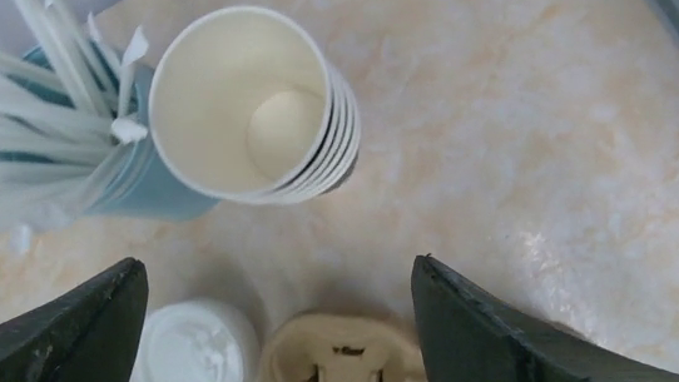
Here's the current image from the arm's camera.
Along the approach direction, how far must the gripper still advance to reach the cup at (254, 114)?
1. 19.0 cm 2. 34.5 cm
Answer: 1
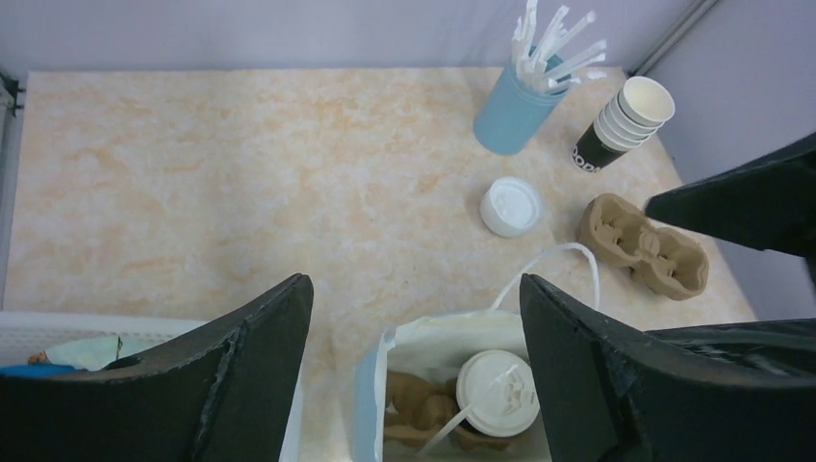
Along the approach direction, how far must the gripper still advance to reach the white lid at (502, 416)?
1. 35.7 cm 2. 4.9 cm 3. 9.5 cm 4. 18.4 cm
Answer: 2
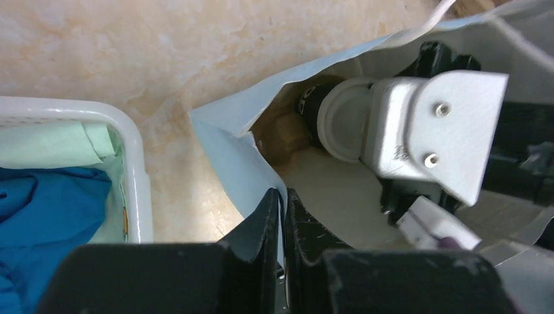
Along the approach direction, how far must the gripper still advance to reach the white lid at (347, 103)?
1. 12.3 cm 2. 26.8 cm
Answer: 1
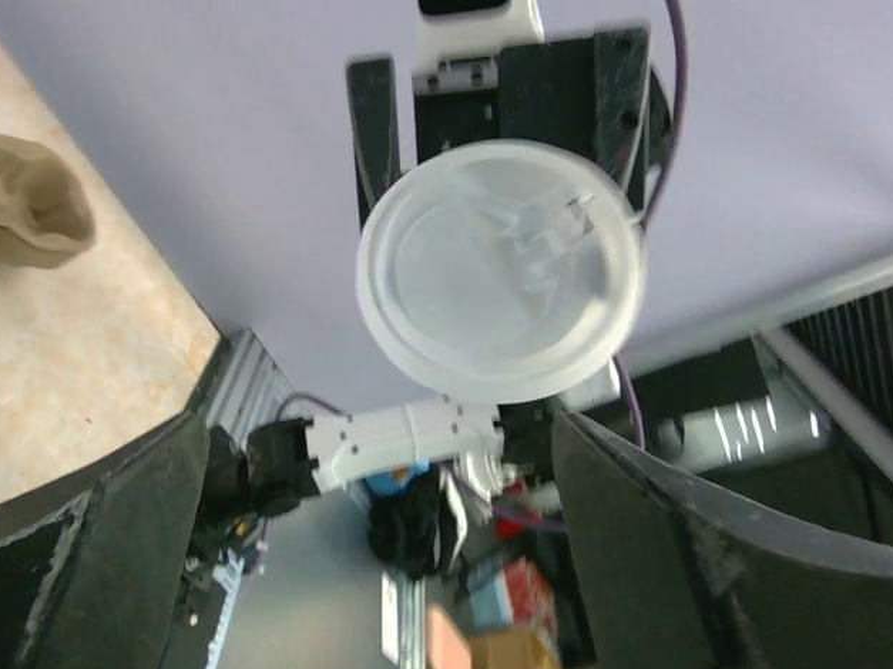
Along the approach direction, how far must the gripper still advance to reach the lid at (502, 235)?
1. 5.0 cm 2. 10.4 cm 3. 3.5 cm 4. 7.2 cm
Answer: 4
